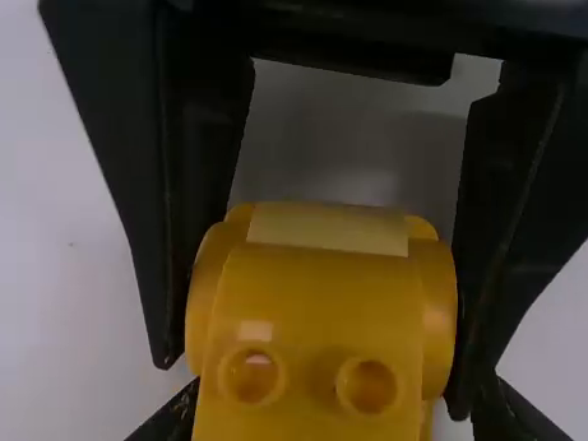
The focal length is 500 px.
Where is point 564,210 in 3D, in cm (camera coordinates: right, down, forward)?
(4.5, -0.2, 7.9)

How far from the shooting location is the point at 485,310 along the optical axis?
0.298 ft

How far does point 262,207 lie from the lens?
98 mm

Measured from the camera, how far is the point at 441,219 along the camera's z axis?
137 mm

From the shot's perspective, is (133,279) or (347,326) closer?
(347,326)

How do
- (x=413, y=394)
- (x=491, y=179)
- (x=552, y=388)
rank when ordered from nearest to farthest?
(x=413, y=394)
(x=491, y=179)
(x=552, y=388)

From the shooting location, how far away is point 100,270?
0.139 metres

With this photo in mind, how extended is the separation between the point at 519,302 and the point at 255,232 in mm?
51

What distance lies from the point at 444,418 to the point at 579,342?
0.137ft

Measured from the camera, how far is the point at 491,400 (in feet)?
0.271

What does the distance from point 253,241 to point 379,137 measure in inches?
2.73

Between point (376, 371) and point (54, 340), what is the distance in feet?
0.314

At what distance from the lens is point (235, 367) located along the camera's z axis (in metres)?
0.077

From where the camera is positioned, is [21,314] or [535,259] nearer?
[535,259]

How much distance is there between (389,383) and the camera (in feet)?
0.245

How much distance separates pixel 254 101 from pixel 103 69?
2.90 inches

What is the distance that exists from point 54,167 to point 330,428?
116 mm

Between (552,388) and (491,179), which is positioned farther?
(552,388)

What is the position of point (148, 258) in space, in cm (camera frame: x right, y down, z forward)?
(-2.8, 0.7, 9.8)

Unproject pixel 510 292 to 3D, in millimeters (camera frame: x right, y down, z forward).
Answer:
(40, 13, 88)

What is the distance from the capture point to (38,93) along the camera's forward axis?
15.7cm

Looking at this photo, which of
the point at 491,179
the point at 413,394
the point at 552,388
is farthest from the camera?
the point at 552,388

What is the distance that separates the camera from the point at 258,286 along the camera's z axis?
83mm
